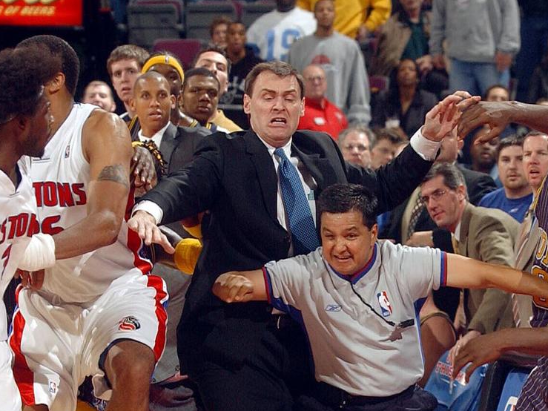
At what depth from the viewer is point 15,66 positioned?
8.66m

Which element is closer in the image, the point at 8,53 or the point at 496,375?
the point at 8,53

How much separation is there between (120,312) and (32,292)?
60 cm

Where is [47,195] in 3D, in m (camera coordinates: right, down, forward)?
(-0.99, -0.04, 10.16)

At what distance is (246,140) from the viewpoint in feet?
36.3

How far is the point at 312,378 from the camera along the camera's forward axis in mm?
10802

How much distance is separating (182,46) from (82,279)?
13.6 metres

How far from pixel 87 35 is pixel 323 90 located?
8064 millimetres

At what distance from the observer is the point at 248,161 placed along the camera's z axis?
10924 millimetres

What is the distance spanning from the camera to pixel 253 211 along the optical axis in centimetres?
1073

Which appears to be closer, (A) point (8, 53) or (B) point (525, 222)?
(A) point (8, 53)

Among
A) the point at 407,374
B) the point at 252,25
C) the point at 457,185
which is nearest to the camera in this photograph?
the point at 407,374

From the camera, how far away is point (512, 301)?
13.4 m

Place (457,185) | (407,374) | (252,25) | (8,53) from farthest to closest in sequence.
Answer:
(252,25) > (457,185) > (407,374) > (8,53)

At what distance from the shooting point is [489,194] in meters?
16.1

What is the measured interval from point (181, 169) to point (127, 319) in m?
1.23

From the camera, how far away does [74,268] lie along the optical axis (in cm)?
1029

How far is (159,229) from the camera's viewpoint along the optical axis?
9779 mm

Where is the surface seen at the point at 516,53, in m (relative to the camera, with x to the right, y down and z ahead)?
(2.43, -1.52, 23.46)

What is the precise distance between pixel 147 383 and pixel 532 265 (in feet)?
5.84

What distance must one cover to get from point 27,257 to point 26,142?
0.47 m

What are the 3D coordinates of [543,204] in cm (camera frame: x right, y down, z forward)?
(114, 0, 993)

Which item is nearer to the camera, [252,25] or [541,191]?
[541,191]
